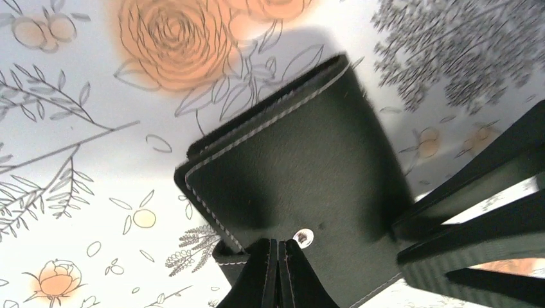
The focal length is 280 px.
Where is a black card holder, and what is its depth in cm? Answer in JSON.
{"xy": [292, 171], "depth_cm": 10.3}
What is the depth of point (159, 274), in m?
0.13
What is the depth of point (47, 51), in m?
0.10
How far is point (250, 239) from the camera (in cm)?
10.6
